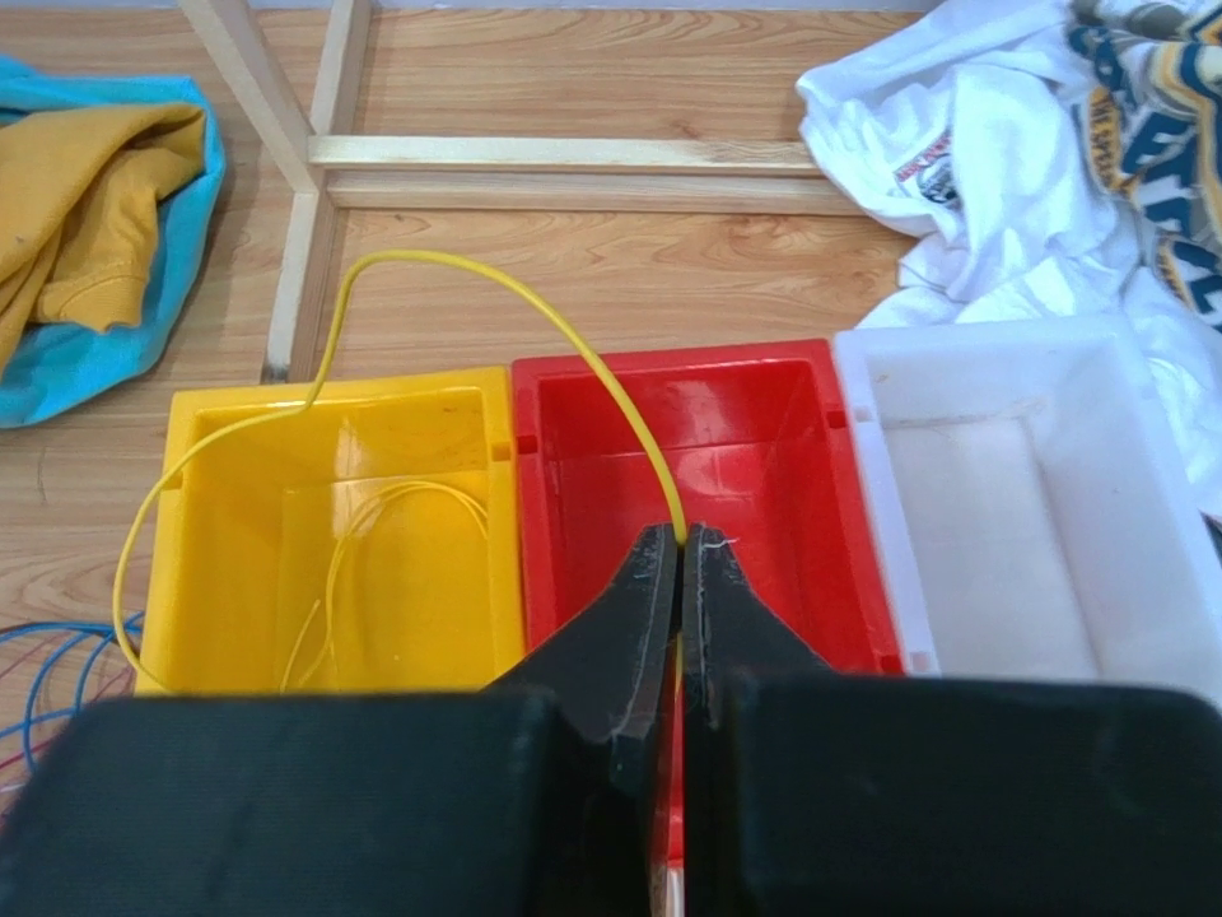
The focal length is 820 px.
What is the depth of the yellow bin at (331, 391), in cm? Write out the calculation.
True size ≈ 12.0 cm
Edges: (153, 545), (517, 525)
Size in the image = √((517 - 153)² + (545 - 525)²) = 365 px
Distance = focal length · true size / size in the image = 820 · 12.0 / 365 = 27.0 cm
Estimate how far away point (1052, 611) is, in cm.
35.3
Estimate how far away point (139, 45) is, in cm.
44.6
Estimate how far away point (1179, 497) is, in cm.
29.1
